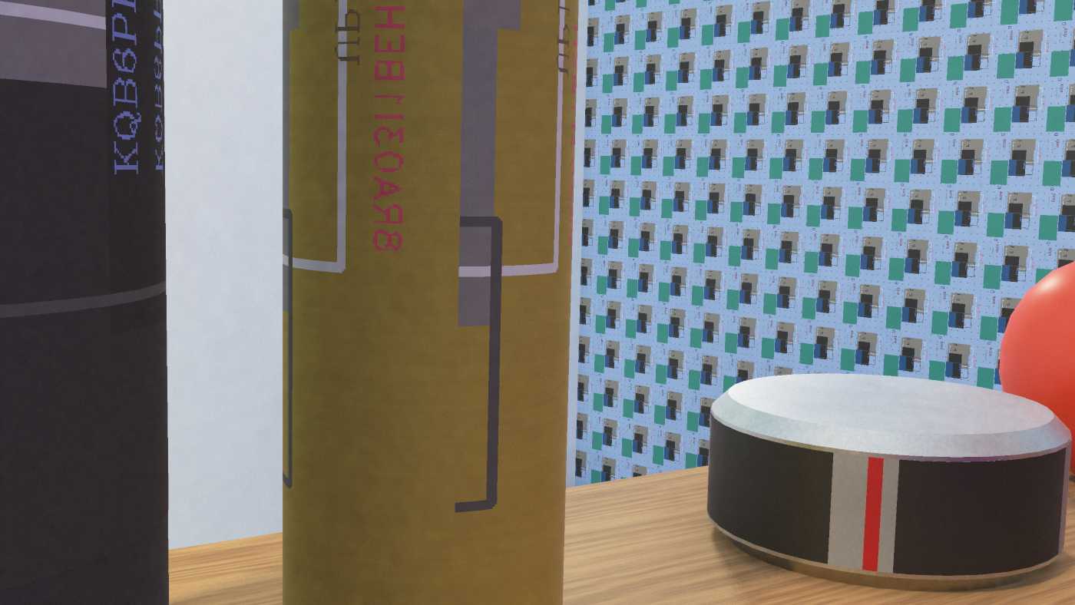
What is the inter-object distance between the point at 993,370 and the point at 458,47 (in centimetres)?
374.5

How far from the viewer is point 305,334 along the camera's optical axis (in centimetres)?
20.5

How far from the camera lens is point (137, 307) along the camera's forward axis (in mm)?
154

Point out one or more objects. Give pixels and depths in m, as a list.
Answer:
- can (889, 480): 0.256 m

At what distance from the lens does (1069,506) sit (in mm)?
333

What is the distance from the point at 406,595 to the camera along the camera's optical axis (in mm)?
202

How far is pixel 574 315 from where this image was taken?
483.0 cm

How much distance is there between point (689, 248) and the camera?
4438mm

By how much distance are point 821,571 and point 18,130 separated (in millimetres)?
195

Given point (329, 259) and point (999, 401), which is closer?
point (329, 259)

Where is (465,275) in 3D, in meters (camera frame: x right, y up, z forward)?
(-0.012, 0.004, 0.197)

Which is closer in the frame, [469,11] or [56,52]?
[56,52]

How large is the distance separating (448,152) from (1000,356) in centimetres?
24.0

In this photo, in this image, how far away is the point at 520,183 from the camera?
20.0 centimetres

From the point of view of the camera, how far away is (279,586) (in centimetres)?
25.5

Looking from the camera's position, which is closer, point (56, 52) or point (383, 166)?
point (56, 52)

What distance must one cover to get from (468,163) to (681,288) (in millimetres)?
4317

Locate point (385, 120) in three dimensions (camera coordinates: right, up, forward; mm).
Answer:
(-25, 29, 193)
